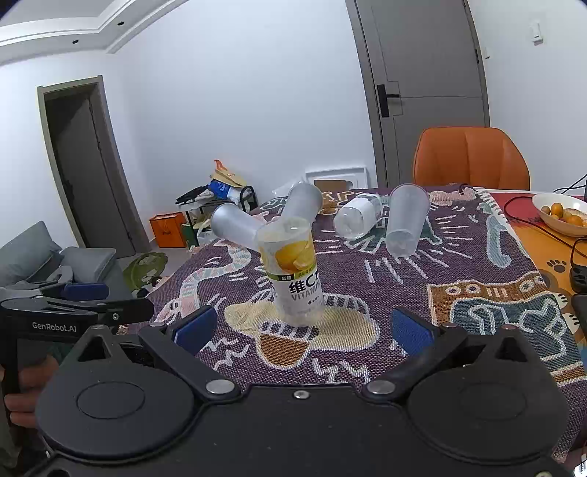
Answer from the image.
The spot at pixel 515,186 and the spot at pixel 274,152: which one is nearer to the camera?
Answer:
the spot at pixel 515,186
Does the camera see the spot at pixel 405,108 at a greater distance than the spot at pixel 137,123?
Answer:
no
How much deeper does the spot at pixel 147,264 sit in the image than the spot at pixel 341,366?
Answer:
about 2.10 meters
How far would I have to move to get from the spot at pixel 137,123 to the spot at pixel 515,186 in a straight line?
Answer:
about 2.94 meters
